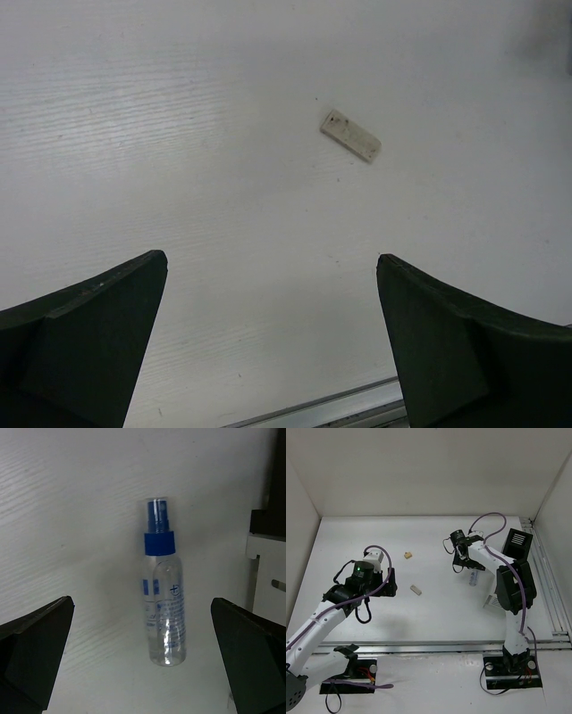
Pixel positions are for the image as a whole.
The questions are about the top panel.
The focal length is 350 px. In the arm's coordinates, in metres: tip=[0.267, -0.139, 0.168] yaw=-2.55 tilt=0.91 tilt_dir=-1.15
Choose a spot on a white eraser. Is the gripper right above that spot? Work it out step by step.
White eraser: at (350, 136)
Spot straight below the gripper: (239, 240)
Error right in the picture ≈ 0.095 m
Error up in the picture ≈ 0.091 m
Picture right, in the arm's axes = (cos(yaw), sin(yaw)) = (cos(-2.55), sin(-2.55)) = (-0.830, -0.558)
Picture up, in the arm's axes = (-sin(yaw), cos(yaw)) = (0.558, -0.830)
Move = error right * picture right + error up * picture up = 0.095 * (-0.830, -0.558) + 0.091 * (0.558, -0.830) = (-0.028, -0.129) m
Goal = tip + move = (0.267, -0.139) + (-0.028, -0.129) = (0.239, -0.268) m
Distance to move = sqrt((-0.028)^2 + (-0.129)^2) = 0.132 m
Lined up (within 0.02 m)? 0.132 >= 0.02, so no
